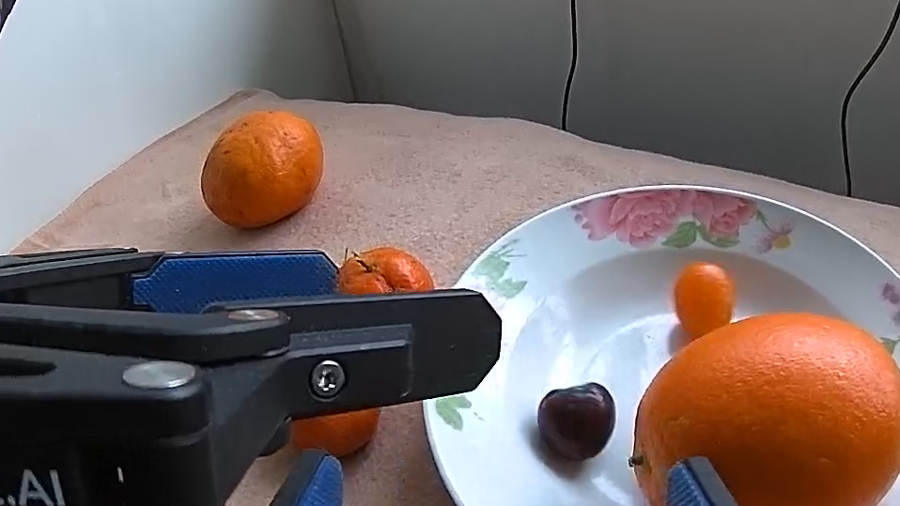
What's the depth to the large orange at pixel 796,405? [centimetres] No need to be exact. 11
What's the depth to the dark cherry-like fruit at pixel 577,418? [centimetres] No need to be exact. 17
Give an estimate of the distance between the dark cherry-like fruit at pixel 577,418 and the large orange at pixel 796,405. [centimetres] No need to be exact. 7
